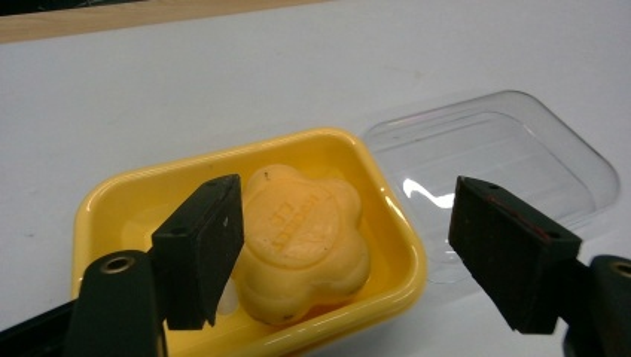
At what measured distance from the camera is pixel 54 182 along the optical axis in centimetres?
17.7

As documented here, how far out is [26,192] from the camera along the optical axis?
172 millimetres

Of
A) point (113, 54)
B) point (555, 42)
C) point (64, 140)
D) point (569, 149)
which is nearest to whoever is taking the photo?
point (64, 140)

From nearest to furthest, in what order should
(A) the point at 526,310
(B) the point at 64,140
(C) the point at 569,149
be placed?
(A) the point at 526,310 → (B) the point at 64,140 → (C) the point at 569,149

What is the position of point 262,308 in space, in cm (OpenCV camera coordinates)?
(-1.8, 4.4, 10.9)

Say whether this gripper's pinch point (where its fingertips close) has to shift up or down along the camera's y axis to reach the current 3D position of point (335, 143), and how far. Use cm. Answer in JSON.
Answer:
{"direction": "up", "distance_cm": 2.4}

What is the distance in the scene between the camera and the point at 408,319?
0.148 meters

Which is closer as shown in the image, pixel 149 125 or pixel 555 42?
pixel 149 125

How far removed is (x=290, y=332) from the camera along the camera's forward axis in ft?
0.355

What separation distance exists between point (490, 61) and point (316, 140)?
7.82 inches

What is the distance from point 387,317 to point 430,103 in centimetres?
16.8

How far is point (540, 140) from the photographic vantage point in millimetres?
219

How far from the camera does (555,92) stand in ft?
0.820

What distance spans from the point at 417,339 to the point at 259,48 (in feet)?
0.759

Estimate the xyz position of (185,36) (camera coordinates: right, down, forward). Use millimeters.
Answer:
(-108, -118, 262)

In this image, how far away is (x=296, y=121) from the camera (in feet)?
0.705

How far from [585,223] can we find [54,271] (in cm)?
28.0

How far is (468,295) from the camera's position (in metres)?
0.155

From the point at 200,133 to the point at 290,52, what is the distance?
105mm

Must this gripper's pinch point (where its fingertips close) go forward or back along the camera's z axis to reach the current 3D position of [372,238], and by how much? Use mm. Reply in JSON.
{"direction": "forward", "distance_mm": 40}

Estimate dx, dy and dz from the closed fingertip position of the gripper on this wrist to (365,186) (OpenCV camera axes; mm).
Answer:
(14, -2, 41)

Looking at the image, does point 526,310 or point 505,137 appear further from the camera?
point 505,137

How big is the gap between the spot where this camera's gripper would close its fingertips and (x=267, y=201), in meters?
0.032

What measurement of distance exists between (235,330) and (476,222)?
0.353 ft

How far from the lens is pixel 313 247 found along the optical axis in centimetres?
11.5

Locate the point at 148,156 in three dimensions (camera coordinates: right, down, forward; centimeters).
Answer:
(-10.0, -1.4, 19.0)
